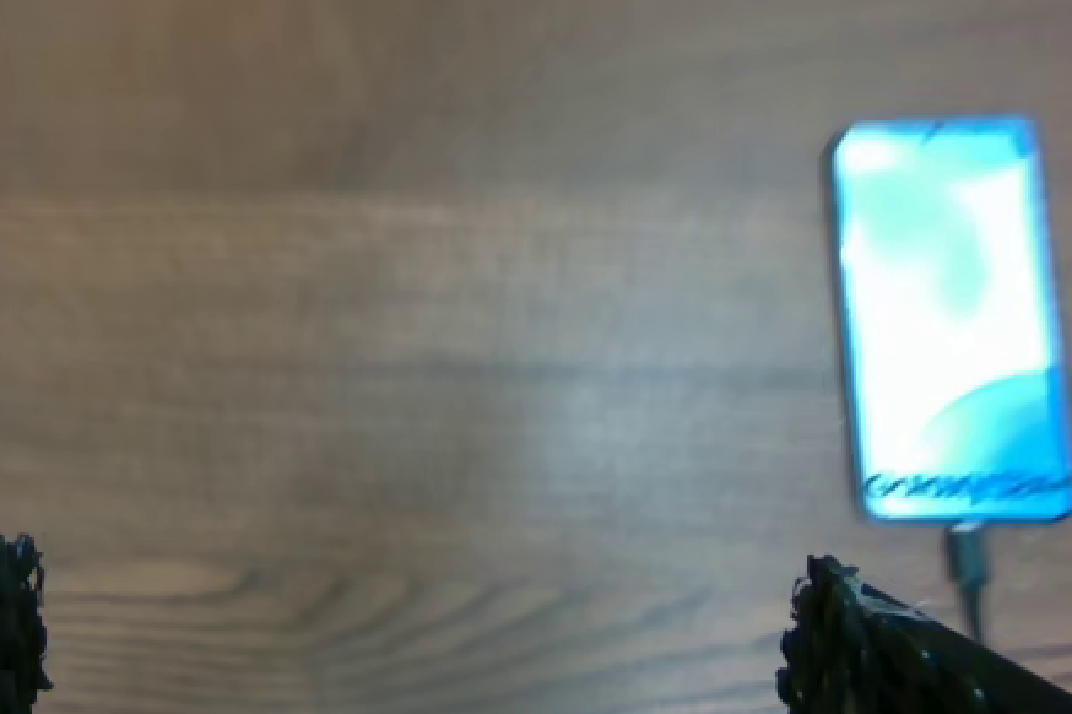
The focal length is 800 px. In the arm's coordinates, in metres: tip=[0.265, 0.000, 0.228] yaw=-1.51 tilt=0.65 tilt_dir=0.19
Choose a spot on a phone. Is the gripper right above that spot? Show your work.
Phone: pixel (960, 433)
Spot straight below the gripper: (481, 515)
Gap right in the picture ≈ 0.184 m
Gap up in the picture ≈ 0.033 m
Picture right, in the arm's axes = (cos(yaw), sin(yaw)) = (cos(-1.51), sin(-1.51)) = (0.061, -0.998)
Picture up, in the arm's axes = (-sin(yaw), cos(yaw)) = (0.998, 0.061)
Move = gap right × picture right + gap up × picture up = 0.184 × (0.061, -0.998) + 0.033 × (0.998, 0.061) = (0.044, -0.182) m
Target = tip + move = (0.265, 0.000) + (0.044, -0.182) = (0.309, -0.182) m
Distance to move = √(0.044² + (-0.182)²) = 0.187 m
Lined up (within 0.02 m)? 0.187 ≥ 0.02, so no
